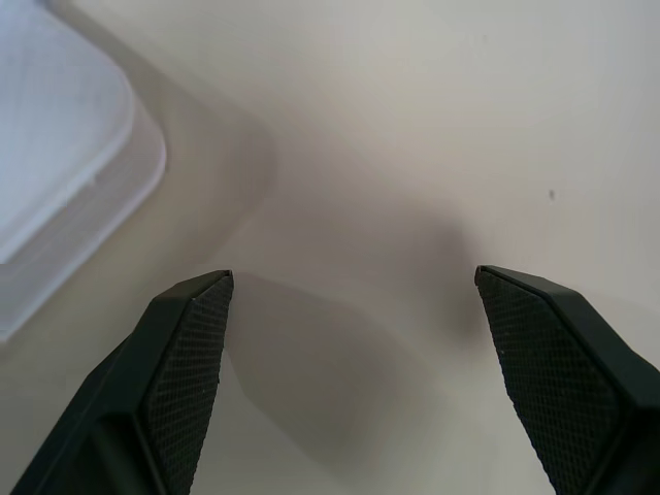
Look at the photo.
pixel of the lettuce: Not visible
pixel of the box: (62, 155)
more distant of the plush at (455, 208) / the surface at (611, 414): Plush not visible
camera-to-surface at (419, 227) distance: 10.7cm
